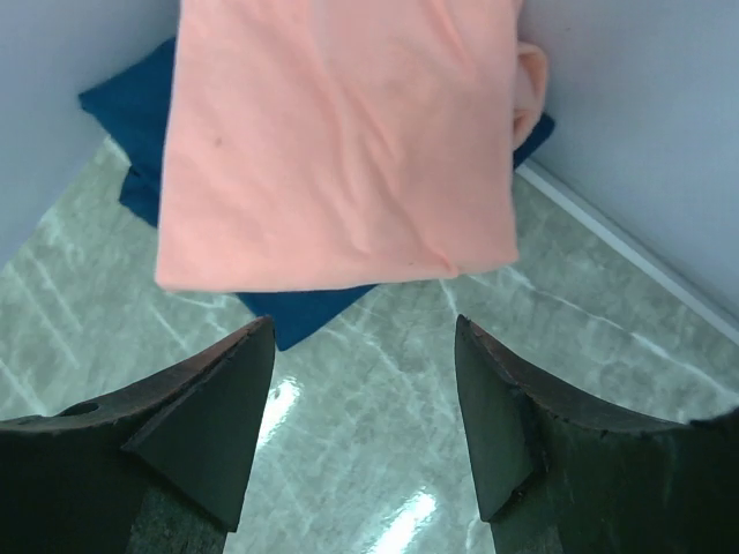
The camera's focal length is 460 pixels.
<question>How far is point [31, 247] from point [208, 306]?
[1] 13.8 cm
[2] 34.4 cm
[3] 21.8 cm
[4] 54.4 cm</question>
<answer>1</answer>
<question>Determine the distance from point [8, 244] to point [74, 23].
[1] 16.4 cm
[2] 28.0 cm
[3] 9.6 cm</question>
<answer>1</answer>
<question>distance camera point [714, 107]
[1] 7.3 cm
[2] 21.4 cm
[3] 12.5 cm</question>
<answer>2</answer>
